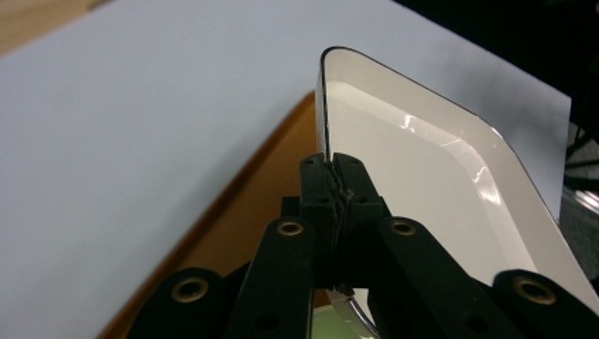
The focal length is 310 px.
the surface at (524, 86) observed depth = 0.393 m
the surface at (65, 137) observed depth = 0.236 m
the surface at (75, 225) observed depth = 0.207 m
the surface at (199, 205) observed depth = 0.231 m
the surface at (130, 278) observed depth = 0.198 m
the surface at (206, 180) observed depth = 0.242 m
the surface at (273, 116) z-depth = 0.286 m
